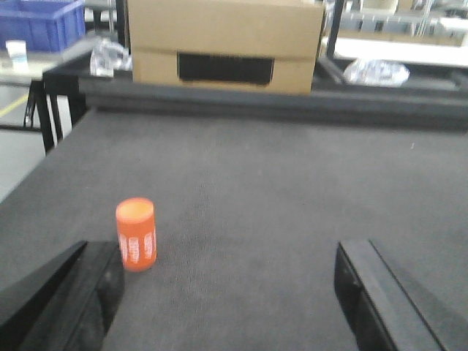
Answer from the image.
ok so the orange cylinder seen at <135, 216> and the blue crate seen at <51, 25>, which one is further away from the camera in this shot the blue crate
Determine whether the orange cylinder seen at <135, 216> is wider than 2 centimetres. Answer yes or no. yes
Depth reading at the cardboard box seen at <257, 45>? 88.3 centimetres
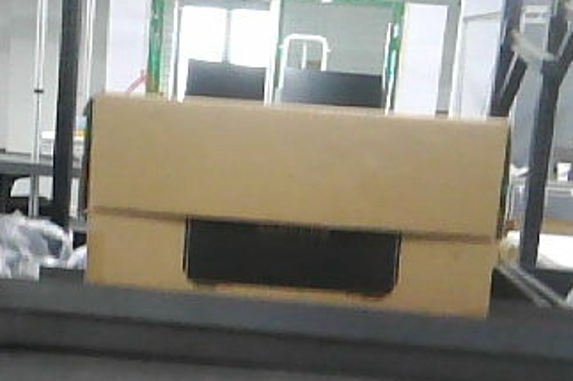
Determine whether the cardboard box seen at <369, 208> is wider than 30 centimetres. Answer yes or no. no
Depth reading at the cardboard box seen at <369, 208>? 96.0 centimetres
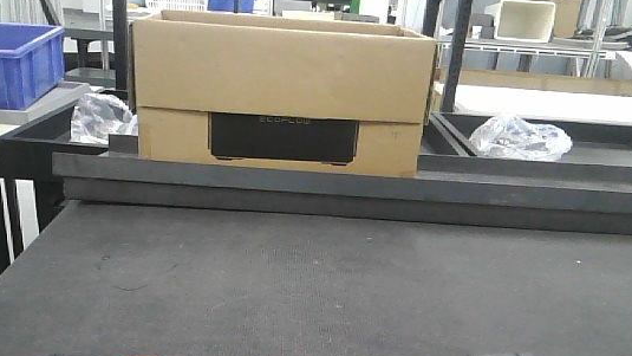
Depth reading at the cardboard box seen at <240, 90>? 89.9 centimetres
